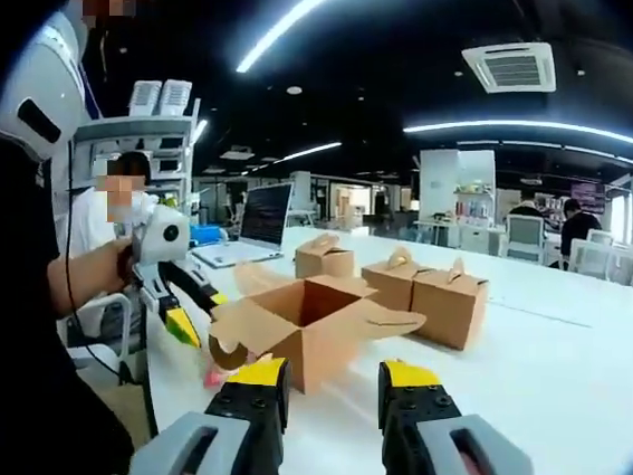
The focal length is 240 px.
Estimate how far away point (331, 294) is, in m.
0.296
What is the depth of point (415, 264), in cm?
38.6
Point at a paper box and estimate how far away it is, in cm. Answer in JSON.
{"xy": [319, 256], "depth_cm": 47.0}
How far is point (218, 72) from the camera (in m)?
2.155
